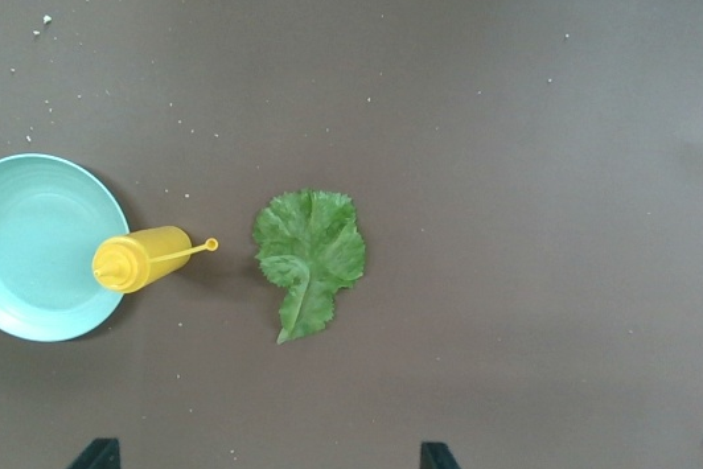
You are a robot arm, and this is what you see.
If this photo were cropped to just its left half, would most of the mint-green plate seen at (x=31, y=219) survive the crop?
yes
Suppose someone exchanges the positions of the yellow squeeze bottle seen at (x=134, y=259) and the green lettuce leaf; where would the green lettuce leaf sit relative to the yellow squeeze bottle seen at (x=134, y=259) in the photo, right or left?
left
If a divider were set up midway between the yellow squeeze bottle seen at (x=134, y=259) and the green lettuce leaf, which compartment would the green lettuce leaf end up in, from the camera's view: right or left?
right
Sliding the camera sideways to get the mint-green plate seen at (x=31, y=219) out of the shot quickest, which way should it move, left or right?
right
